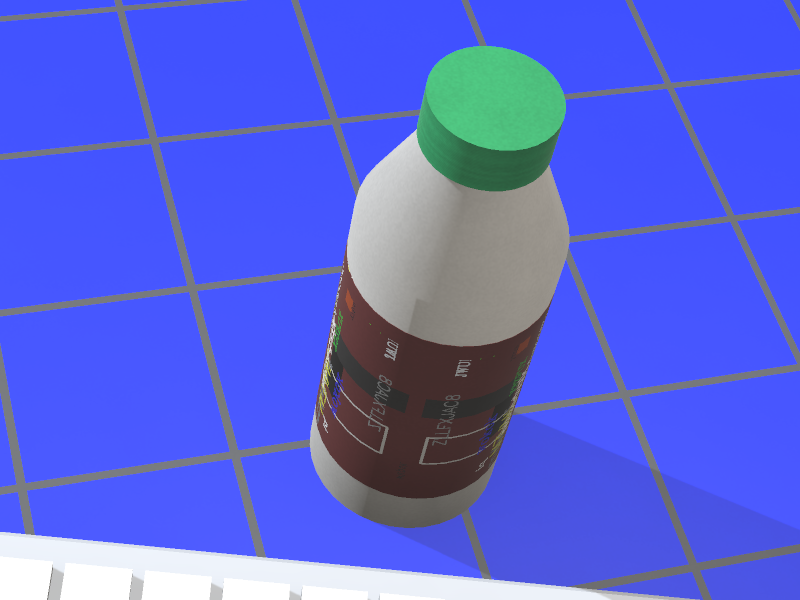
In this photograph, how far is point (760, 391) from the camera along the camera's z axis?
0.529m

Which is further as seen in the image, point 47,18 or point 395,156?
point 47,18

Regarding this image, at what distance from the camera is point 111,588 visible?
1.454 feet

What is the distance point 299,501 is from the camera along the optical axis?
48.5cm

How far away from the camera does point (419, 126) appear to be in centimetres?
39.7

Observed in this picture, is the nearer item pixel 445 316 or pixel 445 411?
pixel 445 316

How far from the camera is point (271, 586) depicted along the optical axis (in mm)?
450

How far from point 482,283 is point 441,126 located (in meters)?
0.040

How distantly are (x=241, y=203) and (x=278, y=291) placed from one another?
0.109 ft

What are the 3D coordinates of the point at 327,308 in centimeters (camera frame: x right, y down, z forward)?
(-2.0, 0.2, 52.4)

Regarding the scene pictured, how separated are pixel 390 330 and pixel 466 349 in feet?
0.058

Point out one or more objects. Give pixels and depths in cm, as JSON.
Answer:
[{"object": "bottle", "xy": [443, 293], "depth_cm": 40.8}]

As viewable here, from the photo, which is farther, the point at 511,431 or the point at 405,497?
the point at 511,431

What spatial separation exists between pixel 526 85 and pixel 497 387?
0.080 meters

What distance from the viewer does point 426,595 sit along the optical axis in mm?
458

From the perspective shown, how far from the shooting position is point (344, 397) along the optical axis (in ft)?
1.494

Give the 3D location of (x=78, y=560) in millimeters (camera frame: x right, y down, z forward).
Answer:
(-78, 63, 450)

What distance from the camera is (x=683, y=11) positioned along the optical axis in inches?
24.42
